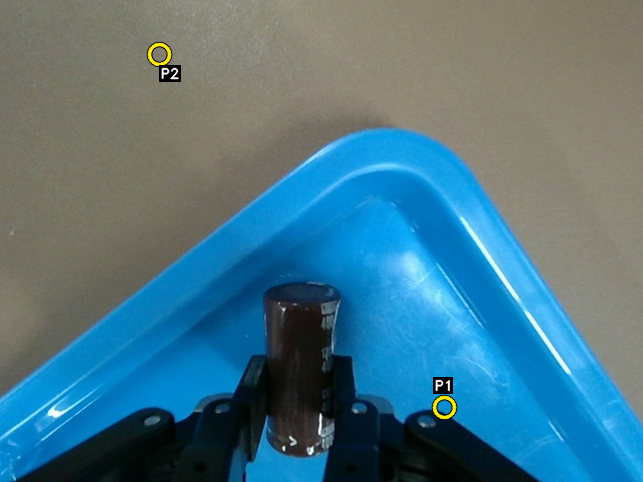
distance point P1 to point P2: 18.9 cm
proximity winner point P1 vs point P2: Point P2
